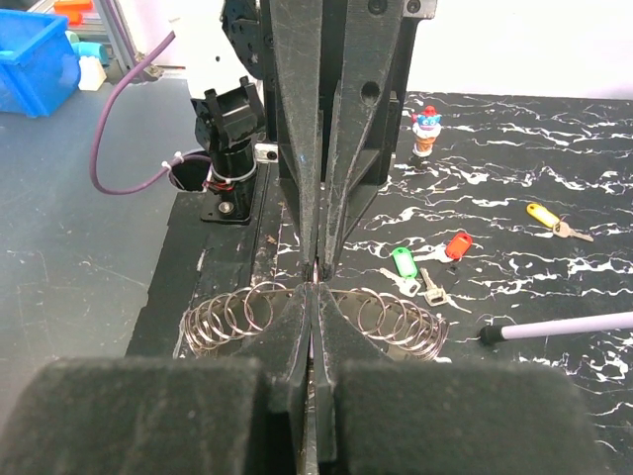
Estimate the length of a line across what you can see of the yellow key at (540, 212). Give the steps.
Real size ≈ 4.5 cm
Opposite edges: (528, 204), (555, 224)
Apparent size = √((555 - 528)² + (224 - 204)²) = 34 px
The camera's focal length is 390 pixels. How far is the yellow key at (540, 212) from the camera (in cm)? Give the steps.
Depth = focal length × real size / apparent size = 390 × 4.5 / 34 = 51.6 cm
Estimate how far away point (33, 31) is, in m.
0.695
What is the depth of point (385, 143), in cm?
19.5
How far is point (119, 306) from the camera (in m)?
0.453
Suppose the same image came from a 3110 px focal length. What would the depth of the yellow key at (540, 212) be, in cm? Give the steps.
Depth = focal length × real size / apparent size = 3110 × 4.5 / 34 = 411.6 cm
